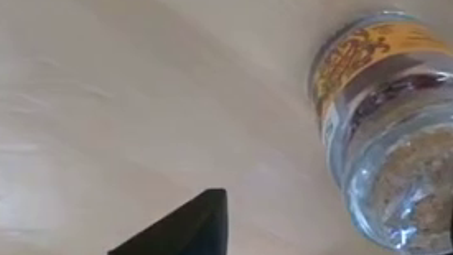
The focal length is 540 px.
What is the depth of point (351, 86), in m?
0.126
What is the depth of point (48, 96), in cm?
14.5
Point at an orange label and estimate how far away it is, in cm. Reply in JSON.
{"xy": [387, 38], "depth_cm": 13.3}
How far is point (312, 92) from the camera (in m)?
0.152
